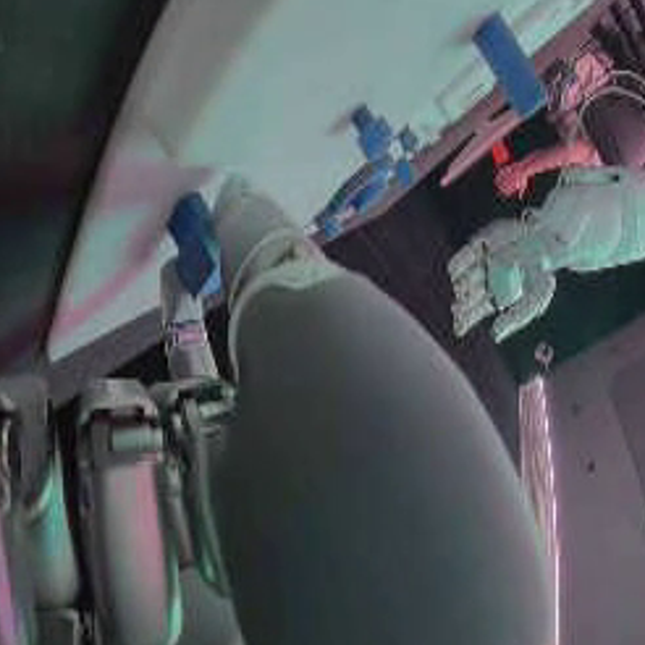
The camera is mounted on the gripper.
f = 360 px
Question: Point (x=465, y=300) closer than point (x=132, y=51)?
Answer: No

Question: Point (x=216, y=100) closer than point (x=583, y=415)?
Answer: Yes

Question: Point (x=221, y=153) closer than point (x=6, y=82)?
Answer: No

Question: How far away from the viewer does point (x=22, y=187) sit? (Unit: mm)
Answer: 58 millimetres

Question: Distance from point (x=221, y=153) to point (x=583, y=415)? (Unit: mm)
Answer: 2944 millimetres

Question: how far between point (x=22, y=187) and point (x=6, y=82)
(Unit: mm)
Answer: 25 millimetres

